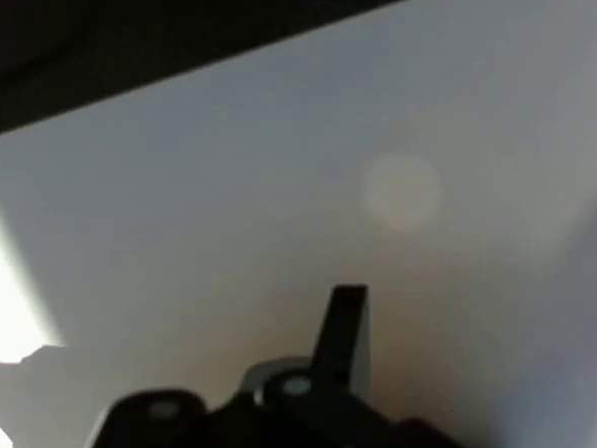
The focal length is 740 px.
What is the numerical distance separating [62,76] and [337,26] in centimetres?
96.2

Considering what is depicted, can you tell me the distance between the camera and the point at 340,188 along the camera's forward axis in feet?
1.376

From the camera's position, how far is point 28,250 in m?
0.430

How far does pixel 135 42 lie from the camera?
4.150 ft

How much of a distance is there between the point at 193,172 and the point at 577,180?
220mm

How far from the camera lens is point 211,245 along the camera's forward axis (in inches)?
16.75

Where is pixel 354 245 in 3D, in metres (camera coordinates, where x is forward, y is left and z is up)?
(0.425, -0.032, -0.012)

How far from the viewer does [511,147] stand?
417 mm

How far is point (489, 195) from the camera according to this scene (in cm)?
42.1

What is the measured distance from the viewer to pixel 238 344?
0.435 meters

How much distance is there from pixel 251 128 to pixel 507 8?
158 mm

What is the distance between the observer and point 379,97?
413mm

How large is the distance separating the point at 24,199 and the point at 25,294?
52 millimetres

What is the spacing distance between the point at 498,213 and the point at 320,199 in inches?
4.09

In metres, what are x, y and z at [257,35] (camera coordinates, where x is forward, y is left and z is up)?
(1.259, 0.064, 0.309)

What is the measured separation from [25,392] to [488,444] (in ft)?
0.886

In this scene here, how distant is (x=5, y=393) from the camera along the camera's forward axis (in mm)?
443

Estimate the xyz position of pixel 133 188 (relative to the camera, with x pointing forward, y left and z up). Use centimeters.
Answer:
(42.2, 8.7, 1.9)
